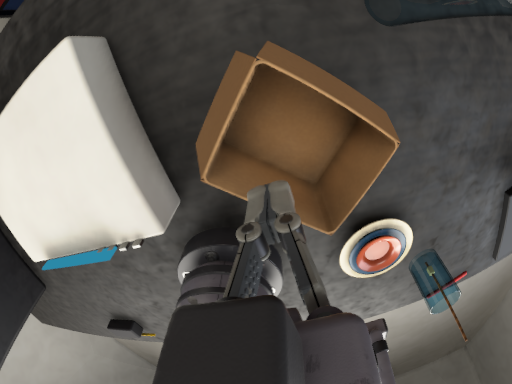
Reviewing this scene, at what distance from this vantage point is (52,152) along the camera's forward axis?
0.252m

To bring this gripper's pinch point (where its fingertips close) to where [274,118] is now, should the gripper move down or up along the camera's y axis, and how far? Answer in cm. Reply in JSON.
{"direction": "up", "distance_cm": 10.9}

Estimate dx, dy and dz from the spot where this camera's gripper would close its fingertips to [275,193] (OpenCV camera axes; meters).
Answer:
(0.002, -0.009, -0.004)

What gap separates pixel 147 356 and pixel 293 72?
4.425 m

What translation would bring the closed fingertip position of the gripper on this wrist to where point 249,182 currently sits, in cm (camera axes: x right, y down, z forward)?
(-1.6, -2.0, 14.4)

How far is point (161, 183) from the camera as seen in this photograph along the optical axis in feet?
1.113

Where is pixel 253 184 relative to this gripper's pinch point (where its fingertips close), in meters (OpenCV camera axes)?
(-0.011, -0.018, 0.144)

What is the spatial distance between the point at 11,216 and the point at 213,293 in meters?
0.484

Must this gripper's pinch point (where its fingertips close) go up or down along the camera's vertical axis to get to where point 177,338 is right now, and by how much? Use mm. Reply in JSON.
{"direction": "down", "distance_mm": 16}

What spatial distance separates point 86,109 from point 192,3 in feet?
0.624

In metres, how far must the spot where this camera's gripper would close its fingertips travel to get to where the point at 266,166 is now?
0.210

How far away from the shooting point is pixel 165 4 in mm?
235

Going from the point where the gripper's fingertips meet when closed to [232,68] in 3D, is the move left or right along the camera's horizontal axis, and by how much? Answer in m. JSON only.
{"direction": "left", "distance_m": 0.033}

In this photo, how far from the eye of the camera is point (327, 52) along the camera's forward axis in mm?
267

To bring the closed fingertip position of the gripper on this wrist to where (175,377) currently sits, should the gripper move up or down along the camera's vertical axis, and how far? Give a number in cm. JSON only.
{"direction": "down", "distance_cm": 2.0}

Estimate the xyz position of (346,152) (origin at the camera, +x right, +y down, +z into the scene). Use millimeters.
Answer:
(122, -53, 304)

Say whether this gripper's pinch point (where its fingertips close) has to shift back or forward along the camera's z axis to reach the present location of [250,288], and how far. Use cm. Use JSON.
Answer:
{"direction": "back", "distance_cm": 4.2}

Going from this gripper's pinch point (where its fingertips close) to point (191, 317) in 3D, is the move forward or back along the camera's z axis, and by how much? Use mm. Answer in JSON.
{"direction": "back", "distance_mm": 91}

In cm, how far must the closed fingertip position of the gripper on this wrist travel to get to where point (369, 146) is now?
18.7

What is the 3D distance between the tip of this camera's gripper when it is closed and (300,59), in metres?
0.174
